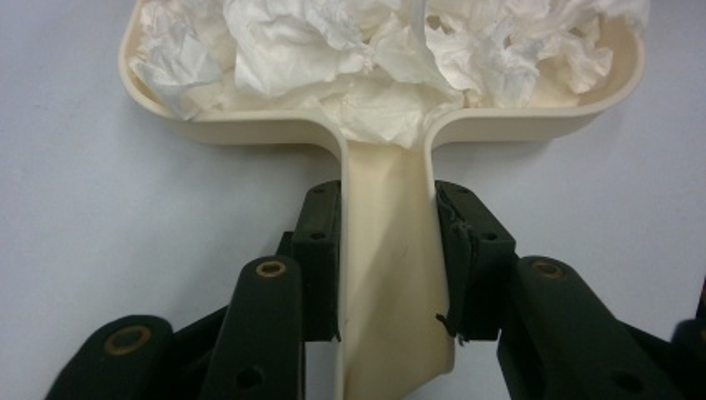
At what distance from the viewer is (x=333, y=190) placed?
3.70 inches

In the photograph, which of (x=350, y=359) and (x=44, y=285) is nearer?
(x=350, y=359)

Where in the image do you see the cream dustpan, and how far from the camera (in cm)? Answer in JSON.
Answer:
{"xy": [392, 250], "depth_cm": 9.5}

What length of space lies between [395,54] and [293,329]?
0.08m

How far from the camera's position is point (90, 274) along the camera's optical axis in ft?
0.42

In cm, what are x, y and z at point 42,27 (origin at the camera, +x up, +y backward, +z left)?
(7.5, -15.5, 13.4)

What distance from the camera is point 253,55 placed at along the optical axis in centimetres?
10.0

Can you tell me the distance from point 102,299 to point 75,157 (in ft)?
0.19

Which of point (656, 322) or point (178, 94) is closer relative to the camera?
point (178, 94)

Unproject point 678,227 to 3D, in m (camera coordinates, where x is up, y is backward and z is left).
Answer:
(-0.010, -0.134, -0.122)

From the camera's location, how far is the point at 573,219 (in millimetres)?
134

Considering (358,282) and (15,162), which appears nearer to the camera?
(358,282)

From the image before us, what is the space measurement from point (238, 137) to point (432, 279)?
68 millimetres

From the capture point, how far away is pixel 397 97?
104 mm

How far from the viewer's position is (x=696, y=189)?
13.8 centimetres

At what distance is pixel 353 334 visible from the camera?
88mm

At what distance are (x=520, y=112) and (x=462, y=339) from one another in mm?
62

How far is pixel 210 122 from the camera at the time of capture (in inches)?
3.86
